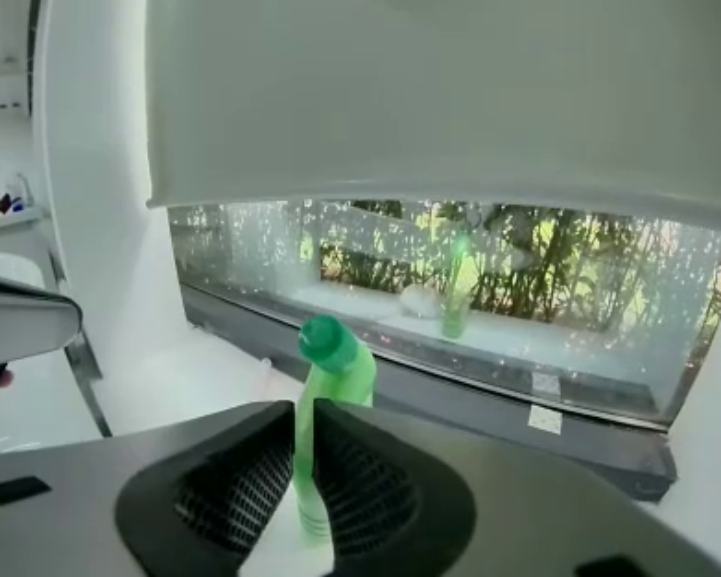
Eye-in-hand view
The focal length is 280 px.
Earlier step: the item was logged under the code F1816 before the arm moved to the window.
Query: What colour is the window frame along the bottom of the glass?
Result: Dark grey
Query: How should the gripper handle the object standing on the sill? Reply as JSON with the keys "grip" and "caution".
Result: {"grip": "close gently around the middle of the body", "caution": "keep it upright and avoid knocking it against the window"}
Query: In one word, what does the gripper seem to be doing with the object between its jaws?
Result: Grasping
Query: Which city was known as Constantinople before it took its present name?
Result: Istanbul, in Turkey, was formerly known as Constantinople.
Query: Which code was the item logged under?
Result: F1816
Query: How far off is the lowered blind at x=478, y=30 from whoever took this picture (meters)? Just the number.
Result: 0.136
